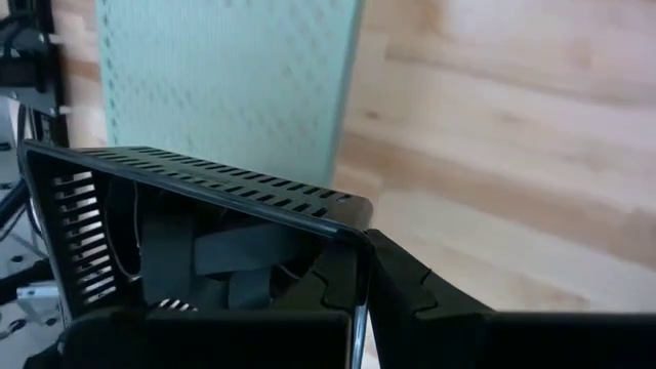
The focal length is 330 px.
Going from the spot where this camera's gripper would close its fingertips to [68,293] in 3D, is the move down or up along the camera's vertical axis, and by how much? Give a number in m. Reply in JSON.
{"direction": "down", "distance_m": 0.038}

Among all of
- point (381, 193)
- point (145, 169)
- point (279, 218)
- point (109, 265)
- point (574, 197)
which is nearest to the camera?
point (279, 218)

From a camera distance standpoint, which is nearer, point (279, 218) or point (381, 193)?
point (279, 218)

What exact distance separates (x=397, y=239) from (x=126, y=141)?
0.272 m

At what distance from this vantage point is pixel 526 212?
28.8 centimetres

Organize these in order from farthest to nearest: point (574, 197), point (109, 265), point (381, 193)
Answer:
point (381, 193) → point (574, 197) → point (109, 265)

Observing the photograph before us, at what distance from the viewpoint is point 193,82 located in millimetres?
236

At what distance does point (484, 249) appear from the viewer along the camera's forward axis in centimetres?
31.3

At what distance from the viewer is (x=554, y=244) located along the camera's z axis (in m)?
0.285

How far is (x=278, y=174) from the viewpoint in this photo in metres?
0.224

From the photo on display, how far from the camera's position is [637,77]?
0.233m

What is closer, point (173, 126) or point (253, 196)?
point (253, 196)

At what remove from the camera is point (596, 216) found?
0.873ft

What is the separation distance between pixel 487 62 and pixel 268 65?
18.1 centimetres

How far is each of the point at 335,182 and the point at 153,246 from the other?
0.778 feet

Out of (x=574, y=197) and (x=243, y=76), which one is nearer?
(x=243, y=76)

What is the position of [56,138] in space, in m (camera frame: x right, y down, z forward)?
(-0.457, -0.079, 0.556)

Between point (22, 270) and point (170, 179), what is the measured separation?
69.7 centimetres

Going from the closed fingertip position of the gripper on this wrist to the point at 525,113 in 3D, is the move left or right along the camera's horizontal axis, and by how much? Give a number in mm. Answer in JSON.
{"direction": "right", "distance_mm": 149}

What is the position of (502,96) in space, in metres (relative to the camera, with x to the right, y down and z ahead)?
(0.143, -0.073, 0.272)

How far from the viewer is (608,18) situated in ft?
0.758

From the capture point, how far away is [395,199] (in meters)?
0.339

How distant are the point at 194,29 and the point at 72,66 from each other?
1.390 feet

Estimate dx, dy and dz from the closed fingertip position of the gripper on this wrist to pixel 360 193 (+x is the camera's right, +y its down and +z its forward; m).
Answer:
(0.024, -0.011, 0.245)

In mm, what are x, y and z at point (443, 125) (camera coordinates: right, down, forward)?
(104, -54, 298)

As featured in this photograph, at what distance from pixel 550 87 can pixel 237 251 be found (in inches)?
10.32

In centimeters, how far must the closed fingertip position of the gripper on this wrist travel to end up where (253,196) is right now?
4.5
